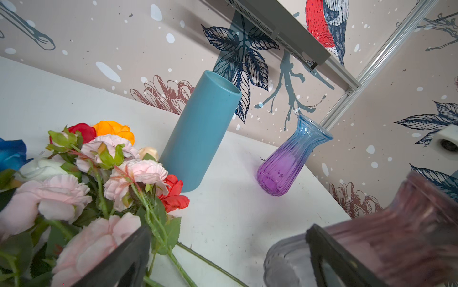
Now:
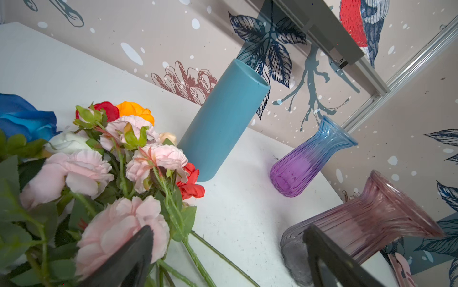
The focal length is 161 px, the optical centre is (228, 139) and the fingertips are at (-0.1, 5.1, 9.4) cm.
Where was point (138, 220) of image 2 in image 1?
[114, 238]
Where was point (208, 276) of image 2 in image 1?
[196, 285]
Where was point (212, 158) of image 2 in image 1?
[194, 168]
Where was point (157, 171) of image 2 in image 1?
[136, 187]
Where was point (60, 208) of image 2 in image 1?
[35, 237]
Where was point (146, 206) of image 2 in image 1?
[125, 224]
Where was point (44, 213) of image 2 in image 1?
[17, 244]
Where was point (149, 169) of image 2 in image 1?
[127, 186]
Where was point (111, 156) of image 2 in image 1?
[89, 178]
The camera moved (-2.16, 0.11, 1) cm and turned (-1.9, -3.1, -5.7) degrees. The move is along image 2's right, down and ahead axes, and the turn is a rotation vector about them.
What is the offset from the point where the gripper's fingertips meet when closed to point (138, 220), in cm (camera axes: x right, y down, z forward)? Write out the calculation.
Same point in image 1: (114, 238)
Lens distortion: small
Without the rotation = (114, 238) rotated by (1.9, 3.1, 5.7) degrees = (120, 217)
Disparity in x = 120 - 138 = -18 px
Pixels from centre = 120 - 228 = -108 px
Depth = (focal length * move right - pixels from centre * move ahead) / disparity = (161 * (-2.16) - (-108) * 1) / (-18) = (-347.76 - (-108)) / (-18) = -239.76 / (-18) = 13.3 cm
Right of the camera: about -7.4 cm
Down from the camera: about 6.2 cm
From the fingertips = (right, down, depth) - fingertips = (-7.4, 6.2, 13.3) - (-0.1, 5.1, 9.4) = (-7.3, 1.1, 3.9) cm
Would closing now pinch that exact spot? no
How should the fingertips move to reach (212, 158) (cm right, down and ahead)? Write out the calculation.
Same point in image 1: (194, 168)
Lens distortion: small
Without the rotation = (194, 168) rotated by (1.9, 3.1, 5.7) degrees = (201, 159)
Disparity in x = 201 - 212 = -11 px
Pixels from centre = 201 - 228 = -27 px
Depth = (focal length * move right - pixels from centre * move ahead) / disparity = (161 * (-2.16) - (-27) * 1) / (-11) = (-347.76 - (-27)) / (-11) = -320.76 / (-11) = 29.2 cm
Right of the camera: about -2.9 cm
Down from the camera: about 3.2 cm
From the fingertips = (right, down, depth) - fingertips = (-2.9, 3.2, 29.2) - (-0.1, 5.1, 9.4) = (-2.8, -1.9, 19.8) cm
Would closing now pinch that exact spot? no
